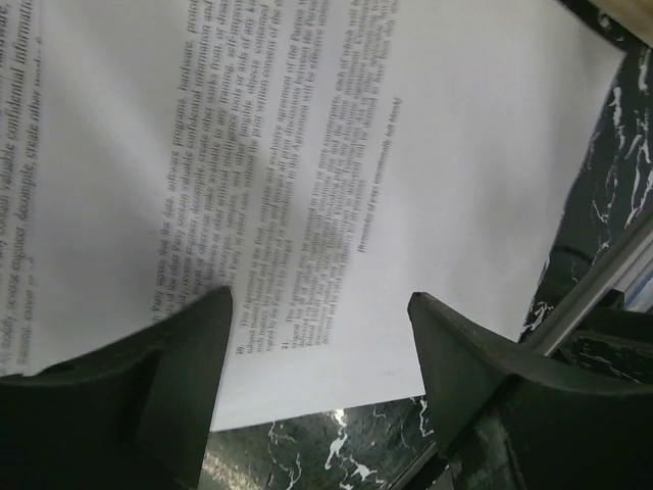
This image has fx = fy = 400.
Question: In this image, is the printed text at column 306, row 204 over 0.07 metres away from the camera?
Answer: Yes

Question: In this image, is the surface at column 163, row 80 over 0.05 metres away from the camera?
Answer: Yes

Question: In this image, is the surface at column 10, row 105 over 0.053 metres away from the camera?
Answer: Yes

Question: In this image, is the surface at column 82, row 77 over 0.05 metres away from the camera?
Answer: Yes

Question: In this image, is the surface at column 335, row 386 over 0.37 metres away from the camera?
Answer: No

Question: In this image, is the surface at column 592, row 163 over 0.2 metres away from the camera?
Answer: Yes

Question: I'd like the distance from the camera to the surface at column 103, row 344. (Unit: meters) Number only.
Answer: 0.132

